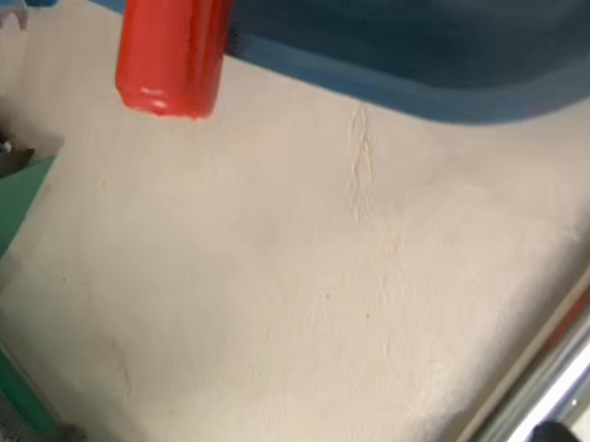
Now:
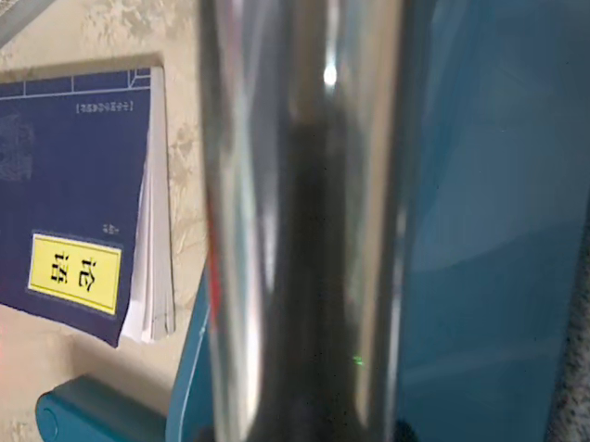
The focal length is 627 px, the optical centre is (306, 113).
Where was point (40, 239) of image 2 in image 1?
out of view
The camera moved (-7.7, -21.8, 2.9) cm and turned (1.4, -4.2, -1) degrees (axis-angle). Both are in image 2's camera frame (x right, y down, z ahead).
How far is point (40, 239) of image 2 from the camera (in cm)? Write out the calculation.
Match in image 1: out of view, so can't triangulate
Estimated depth ≈ 37.3 cm
